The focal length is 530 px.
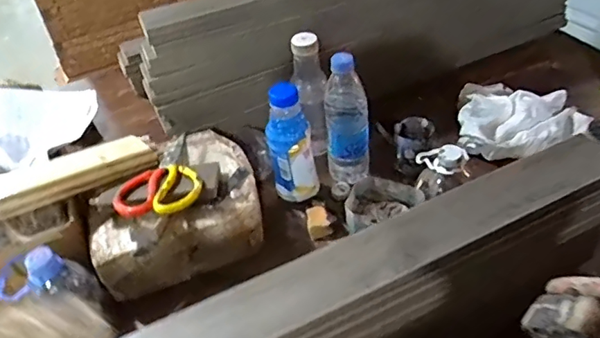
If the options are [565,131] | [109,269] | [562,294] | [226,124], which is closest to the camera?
[562,294]

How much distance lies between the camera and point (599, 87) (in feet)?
2.924

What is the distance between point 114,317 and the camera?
2.332 feet

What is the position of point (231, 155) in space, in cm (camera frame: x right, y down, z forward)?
(-10.0, -2.0, 77.1)

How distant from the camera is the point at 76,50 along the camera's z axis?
153.6 centimetres

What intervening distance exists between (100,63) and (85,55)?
50 millimetres

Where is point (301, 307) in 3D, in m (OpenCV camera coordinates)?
(0.001, 0.118, 0.454)

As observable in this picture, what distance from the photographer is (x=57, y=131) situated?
31.77 inches

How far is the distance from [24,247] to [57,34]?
1.022m

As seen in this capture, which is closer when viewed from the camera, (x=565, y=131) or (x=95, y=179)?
(x=95, y=179)

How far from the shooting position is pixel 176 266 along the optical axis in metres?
0.703

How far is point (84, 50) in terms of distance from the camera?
5.074ft

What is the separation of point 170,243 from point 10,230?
0.635 feet

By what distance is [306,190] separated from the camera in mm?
793

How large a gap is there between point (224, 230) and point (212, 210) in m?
0.031

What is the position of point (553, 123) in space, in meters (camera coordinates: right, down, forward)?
(0.388, -0.069, 0.814)

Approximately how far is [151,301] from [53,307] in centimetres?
54.1

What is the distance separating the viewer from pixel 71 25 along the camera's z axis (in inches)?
59.01

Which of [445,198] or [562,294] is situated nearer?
[562,294]

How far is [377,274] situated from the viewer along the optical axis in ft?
1.540

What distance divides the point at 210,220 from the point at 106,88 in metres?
0.567

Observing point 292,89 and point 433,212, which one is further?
point 292,89

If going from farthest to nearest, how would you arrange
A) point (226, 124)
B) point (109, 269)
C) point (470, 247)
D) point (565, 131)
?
point (226, 124) → point (565, 131) → point (109, 269) → point (470, 247)
